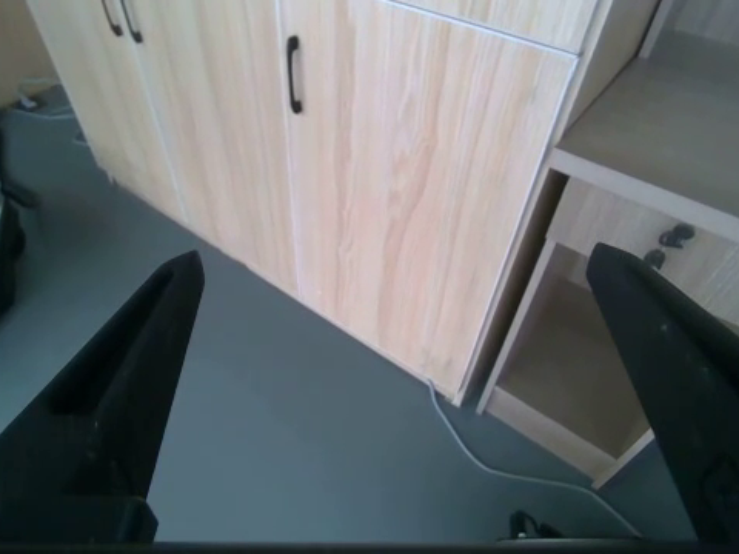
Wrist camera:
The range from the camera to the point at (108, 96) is 107.8 cm.
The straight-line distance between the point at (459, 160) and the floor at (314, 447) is 62.4 cm.
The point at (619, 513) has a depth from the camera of 95.4 cm.
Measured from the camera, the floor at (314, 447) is 98.8 cm away.
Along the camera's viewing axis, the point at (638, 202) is 58.2 cm out.
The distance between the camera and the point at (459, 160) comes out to 67.6 cm.
